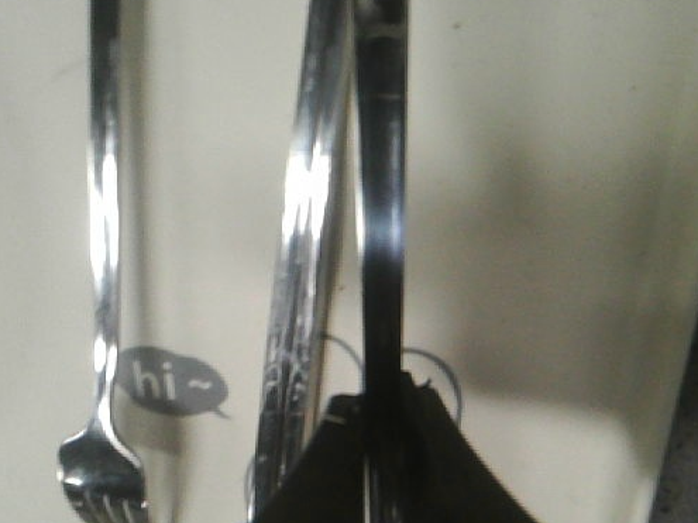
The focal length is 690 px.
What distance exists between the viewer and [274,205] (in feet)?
0.510

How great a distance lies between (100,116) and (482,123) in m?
0.087

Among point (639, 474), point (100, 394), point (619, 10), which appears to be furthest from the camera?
point (100, 394)

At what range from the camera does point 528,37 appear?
5.09 inches

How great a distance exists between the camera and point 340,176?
0.149 m

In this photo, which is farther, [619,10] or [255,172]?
[255,172]

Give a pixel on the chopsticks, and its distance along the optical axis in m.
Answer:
(306, 214), 0.154 m

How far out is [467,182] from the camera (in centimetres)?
14.0

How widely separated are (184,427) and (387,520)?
8.1 cm

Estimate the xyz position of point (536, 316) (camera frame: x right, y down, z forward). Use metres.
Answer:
(0.039, 0.011, 0.144)

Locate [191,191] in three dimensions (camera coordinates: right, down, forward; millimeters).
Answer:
(-36, -16, 161)

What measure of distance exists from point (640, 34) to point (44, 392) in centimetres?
16.9

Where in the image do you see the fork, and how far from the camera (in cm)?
(105, 288), 17.6 cm

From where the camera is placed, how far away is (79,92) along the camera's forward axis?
0.162 meters

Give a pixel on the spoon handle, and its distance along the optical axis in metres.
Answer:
[382, 214], 0.098 metres

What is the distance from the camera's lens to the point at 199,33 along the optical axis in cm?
14.9

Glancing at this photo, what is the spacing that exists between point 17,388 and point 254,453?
0.070 metres

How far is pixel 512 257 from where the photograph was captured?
142mm

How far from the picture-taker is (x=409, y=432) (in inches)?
3.90

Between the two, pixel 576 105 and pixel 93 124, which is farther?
pixel 93 124
